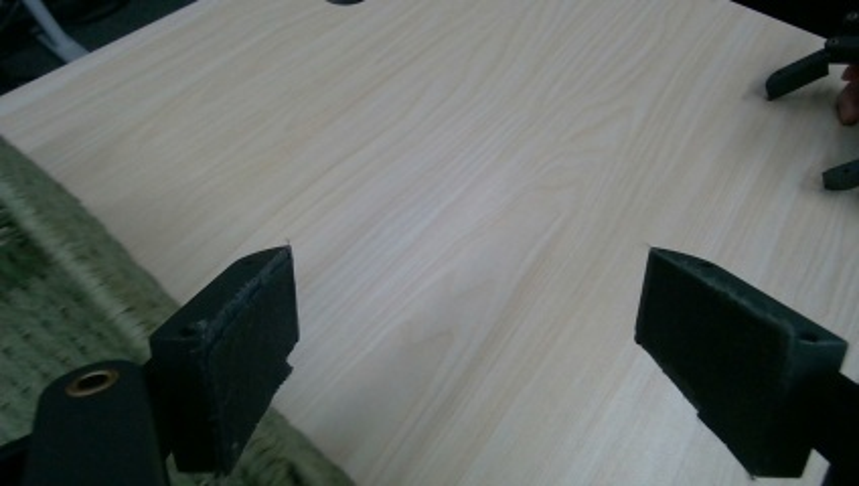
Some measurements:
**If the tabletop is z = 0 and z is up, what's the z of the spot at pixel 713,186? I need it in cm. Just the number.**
0.0

